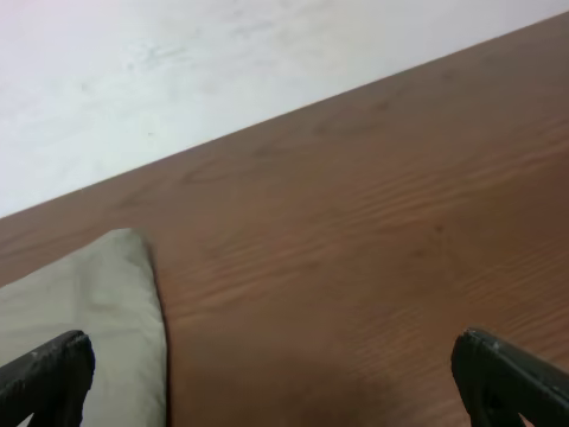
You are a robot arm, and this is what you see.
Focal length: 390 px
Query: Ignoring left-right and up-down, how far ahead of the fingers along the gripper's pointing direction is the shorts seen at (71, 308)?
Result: The shorts seen at (71, 308) is 7.5 inches ahead.
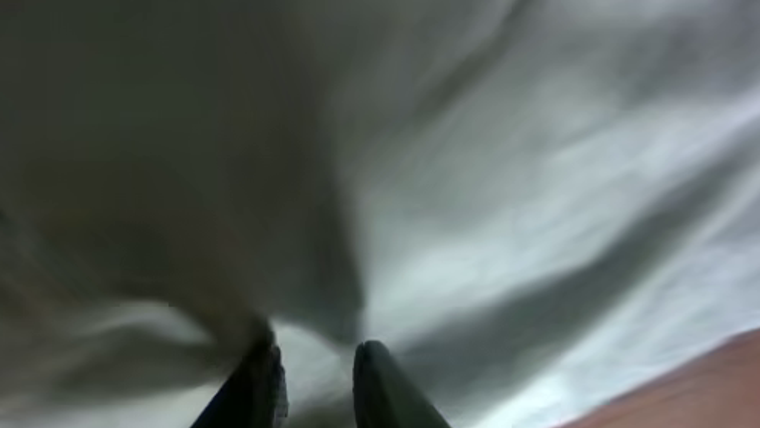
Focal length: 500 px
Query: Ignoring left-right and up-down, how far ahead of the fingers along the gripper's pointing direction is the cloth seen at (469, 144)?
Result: The cloth seen at (469, 144) is 1.2 inches ahead.
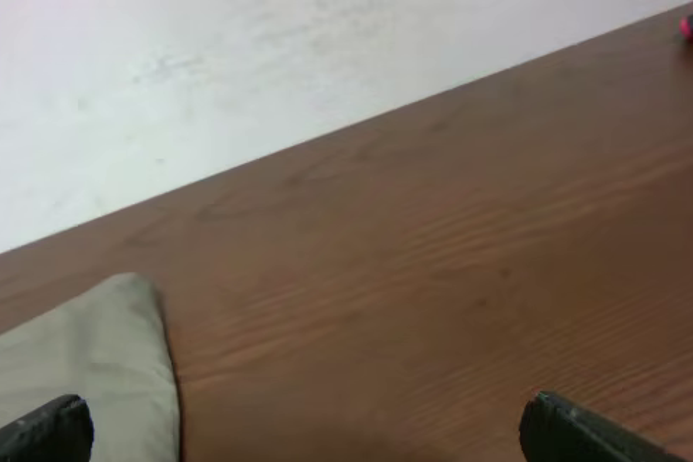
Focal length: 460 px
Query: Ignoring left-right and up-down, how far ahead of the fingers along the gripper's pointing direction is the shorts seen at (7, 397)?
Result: The shorts seen at (7, 397) is 6.7 inches ahead.
